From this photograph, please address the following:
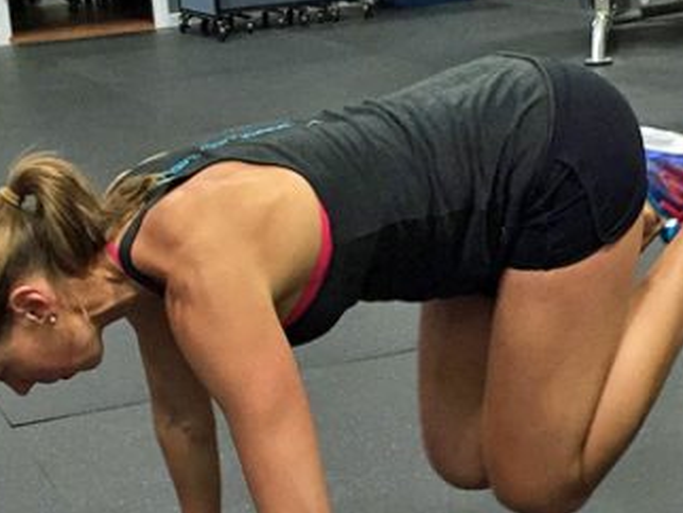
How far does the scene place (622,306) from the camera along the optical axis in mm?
2001

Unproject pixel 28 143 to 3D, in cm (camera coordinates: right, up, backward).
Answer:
(-106, 38, -583)

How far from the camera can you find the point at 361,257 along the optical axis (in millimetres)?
1768

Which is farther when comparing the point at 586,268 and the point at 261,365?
the point at 586,268

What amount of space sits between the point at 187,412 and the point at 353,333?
1.48m

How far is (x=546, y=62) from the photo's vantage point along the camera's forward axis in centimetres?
201

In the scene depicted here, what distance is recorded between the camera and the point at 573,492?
2.06m

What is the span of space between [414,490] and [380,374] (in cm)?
64

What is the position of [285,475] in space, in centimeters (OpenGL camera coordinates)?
(-5, -21, -159)

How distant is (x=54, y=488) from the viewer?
9.00ft

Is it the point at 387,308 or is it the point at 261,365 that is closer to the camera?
the point at 261,365

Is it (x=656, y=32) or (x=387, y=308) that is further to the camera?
(x=656, y=32)

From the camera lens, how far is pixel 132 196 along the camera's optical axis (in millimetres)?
1764

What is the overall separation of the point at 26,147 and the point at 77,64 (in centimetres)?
223

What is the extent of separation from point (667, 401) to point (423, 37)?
4961 mm

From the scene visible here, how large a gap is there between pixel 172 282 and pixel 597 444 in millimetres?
638

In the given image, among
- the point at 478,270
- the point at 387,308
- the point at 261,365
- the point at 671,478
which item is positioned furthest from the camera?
the point at 387,308

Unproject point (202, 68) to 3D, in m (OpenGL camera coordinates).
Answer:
(-0.59, 0.80, -7.32)

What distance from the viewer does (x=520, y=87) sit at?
1921mm

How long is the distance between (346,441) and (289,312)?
44.1 inches

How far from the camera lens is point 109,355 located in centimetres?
353

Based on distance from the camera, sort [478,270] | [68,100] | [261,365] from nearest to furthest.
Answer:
[261,365]
[478,270]
[68,100]

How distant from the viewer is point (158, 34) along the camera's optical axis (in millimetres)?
8831
